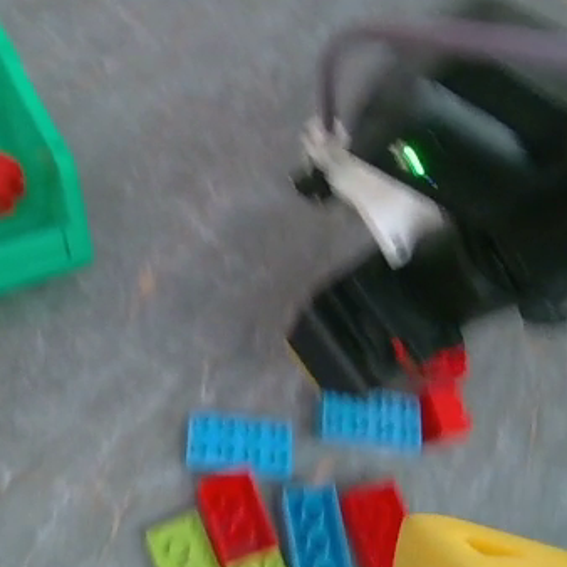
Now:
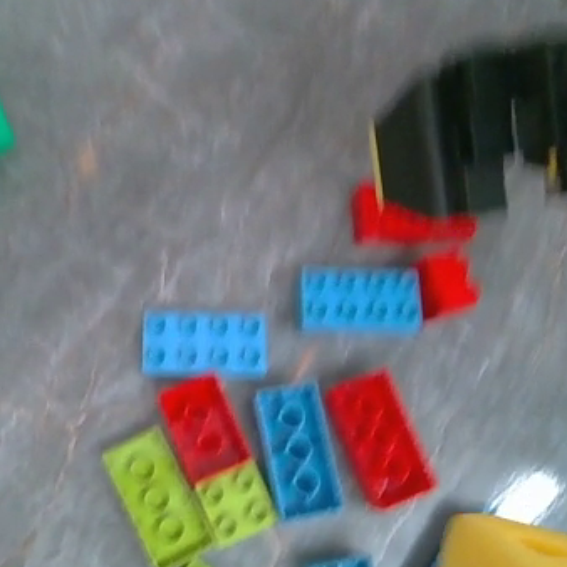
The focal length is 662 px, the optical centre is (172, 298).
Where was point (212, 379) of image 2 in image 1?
[245, 475]
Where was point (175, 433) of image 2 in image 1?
[211, 519]
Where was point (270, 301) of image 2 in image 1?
[295, 413]
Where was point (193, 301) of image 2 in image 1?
[228, 407]
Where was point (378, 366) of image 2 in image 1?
[386, 477]
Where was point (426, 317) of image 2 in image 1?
[426, 439]
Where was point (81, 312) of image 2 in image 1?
[132, 408]
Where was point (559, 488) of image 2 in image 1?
out of view
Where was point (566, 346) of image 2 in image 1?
[543, 477]
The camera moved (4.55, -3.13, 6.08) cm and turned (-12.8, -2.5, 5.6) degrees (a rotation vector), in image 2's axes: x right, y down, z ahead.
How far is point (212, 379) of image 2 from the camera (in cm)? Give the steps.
Match in image 1: (245, 475)
Lens distortion: small
Corrected for the turn = (245, 475) rotated by (12.8, 2.5, -5.6) degrees = (281, 315)
Shift in x = 281 - 212 = 69 px
Pixels from centre = 281 - 172 = 109 px
Depth = (focal length * move right - pixels from centre * move ahead) / shift = (662 * 4.55 - 109 * 6.08) / 69 = (3012.1 - 662.72) / 69 = 2349.38 / 69 = 34.0 cm
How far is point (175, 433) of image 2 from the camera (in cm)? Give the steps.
Match in image 1: (211, 519)
Lens distortion: small
Corrected for the turn = (211, 519) rotated by (12.8, 2.5, -5.6) degrees = (251, 358)
Shift in x = 251 - 175 = 76 px
Pixels from centre = 251 - 172 = 79 px
Depth = (focal length * move right - pixels from centre * move ahead) / shift = (662 * 4.55 - 79 * 6.08) / 76 = (3012.1 - 480.32) / 76 = 2531.78 / 76 = 33.3 cm
